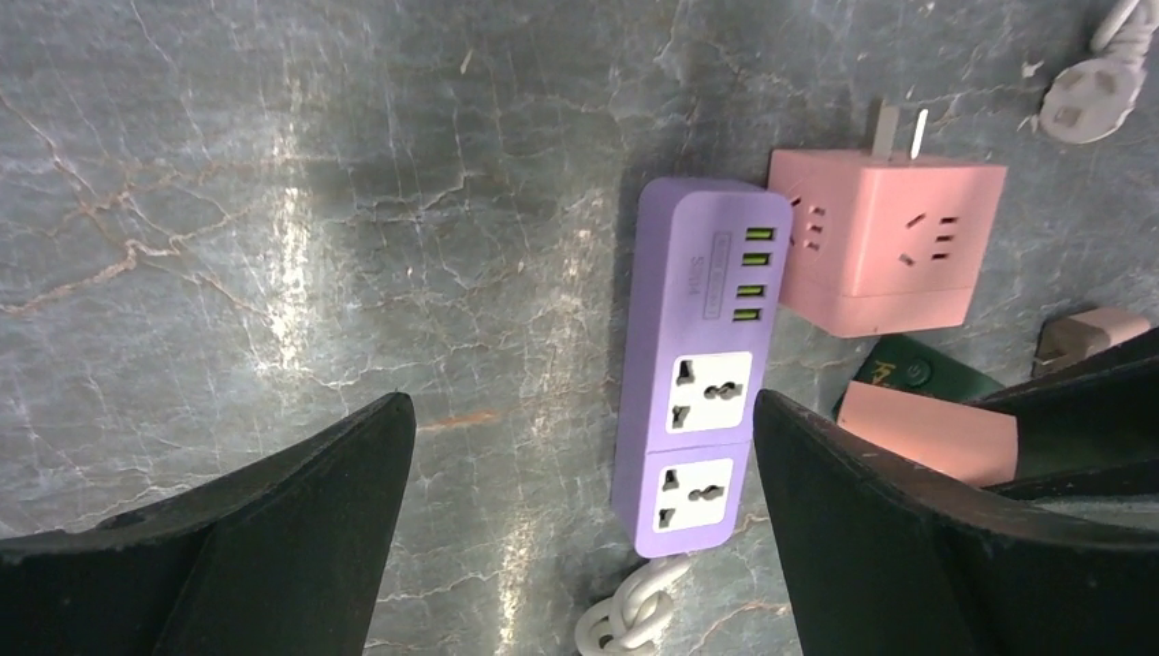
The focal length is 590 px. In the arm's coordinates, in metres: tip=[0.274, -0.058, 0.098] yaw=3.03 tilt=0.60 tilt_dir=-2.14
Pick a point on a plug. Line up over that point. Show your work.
Plug: at (895, 212)
Going straight down, the gripper lands at: (517, 302)
Offset right in the image: about 0.115 m
Offset up in the image: about 0.038 m
Image right, in the arm's axes = (cos(yaw), sin(yaw)) = (cos(3.03), sin(3.03)) = (-0.994, 0.111)
Image up, in the arm's axes = (-sin(yaw), cos(yaw)) = (-0.111, -0.994)
Move = offset right * image right + offset up * image up = 0.115 * (-0.994, 0.111) + 0.038 * (-0.111, -0.994) = (-0.119, -0.025) m
New position = tip + move = (0.274, -0.058) + (-0.119, -0.025) = (0.155, -0.083) m
Distance to move = sqrt((-0.119)^2 + (-0.025)^2) = 0.122 m
Lined up before moving (within 0.02 m)? 0.122 >= 0.02, so no
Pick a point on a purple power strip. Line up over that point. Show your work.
Purple power strip: at (714, 224)
Going straight down, the gripper lands at: (517, 302)
Offset right in the image: about 0.065 m
Offset up in the image: about 0.031 m
Image right, in the arm's axes = (cos(yaw), sin(yaw)) = (cos(3.03), sin(3.03)) = (-0.994, 0.111)
Image up, in the arm's axes = (-sin(yaw), cos(yaw)) = (-0.111, -0.994)
Move = offset right * image right + offset up * image up = 0.065 * (-0.994, 0.111) + 0.031 * (-0.111, -0.994) = (-0.068, -0.024) m
New position = tip + move = (0.274, -0.058) + (-0.068, -0.024) = (0.206, -0.082) m
Distance to move = sqrt((-0.068)^2 + (-0.024)^2) = 0.072 m
Lined up before moving (within 0.02 m)? 0.072 >= 0.02, so no
